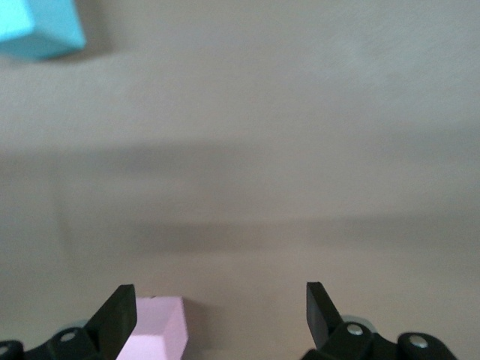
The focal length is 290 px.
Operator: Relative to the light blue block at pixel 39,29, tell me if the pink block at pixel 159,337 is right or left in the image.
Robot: Right.
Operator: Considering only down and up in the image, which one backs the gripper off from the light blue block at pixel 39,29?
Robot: Down.
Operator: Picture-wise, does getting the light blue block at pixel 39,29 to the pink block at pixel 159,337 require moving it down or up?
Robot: Down.
